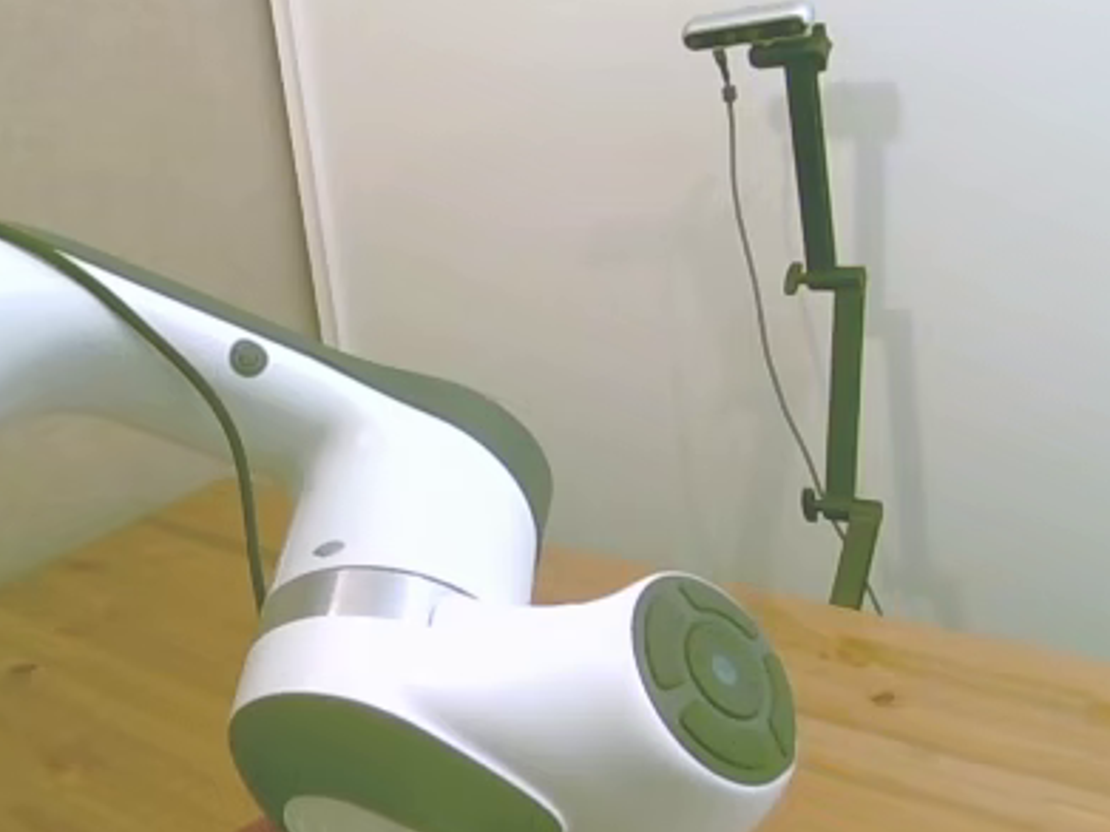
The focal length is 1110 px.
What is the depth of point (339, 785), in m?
0.329
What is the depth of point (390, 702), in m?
0.331
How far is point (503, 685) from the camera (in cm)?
33.5
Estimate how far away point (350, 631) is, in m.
0.346
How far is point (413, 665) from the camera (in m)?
0.338
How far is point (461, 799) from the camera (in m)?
0.331
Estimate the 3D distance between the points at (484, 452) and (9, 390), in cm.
16.8
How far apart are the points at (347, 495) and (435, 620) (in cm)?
6.3
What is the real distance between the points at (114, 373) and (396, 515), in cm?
11.2
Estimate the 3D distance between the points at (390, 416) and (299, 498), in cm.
4.8
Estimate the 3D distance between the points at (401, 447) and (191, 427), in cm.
8.0
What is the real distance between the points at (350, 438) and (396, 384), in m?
0.029
